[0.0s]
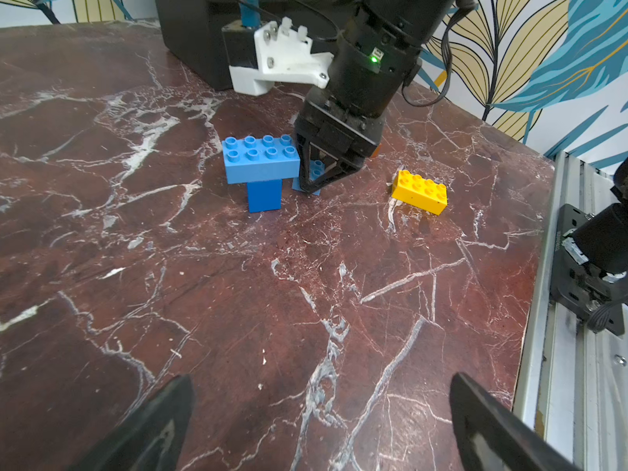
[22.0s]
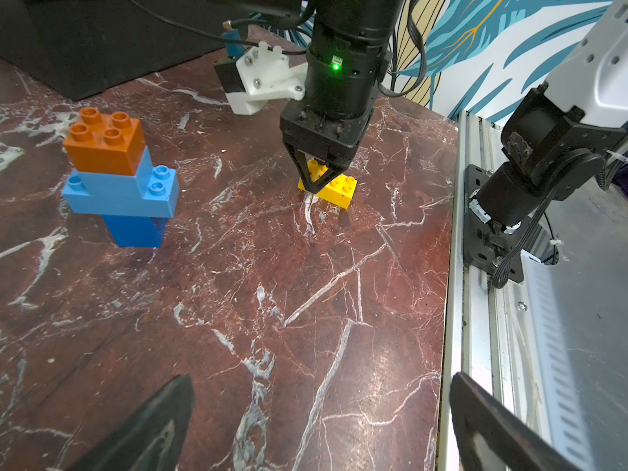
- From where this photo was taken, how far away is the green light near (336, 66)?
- The depth of the green light near (336, 66) is 18.8 cm.
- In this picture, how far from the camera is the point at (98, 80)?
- The point at (98, 80) has a depth from the camera of 31.5 cm.
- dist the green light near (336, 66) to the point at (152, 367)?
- The segment joining the green light near (336, 66) and the point at (152, 367) has a length of 23.5 cm.
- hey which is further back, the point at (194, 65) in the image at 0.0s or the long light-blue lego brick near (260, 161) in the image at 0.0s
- Of the point at (194, 65) in the image at 0.0s and the long light-blue lego brick near (260, 161) in the image at 0.0s, the camera is farther from the point at (194, 65) in the image at 0.0s.
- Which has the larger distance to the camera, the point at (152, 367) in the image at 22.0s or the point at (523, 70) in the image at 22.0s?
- Of the point at (152, 367) in the image at 22.0s and the point at (523, 70) in the image at 22.0s, the one with the larger depth is the point at (523, 70) in the image at 22.0s.
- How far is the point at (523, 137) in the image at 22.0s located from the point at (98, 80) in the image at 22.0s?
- Straight-line distance, the point at (523, 137) in the image at 22.0s to the point at (98, 80) in the image at 22.0s: 48.5 cm.
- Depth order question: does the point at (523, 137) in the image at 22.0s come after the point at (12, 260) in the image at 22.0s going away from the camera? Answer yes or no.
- Yes
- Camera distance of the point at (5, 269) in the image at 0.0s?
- The z-distance from the camera to the point at (5, 269) in the image at 0.0s is 19.0 cm.
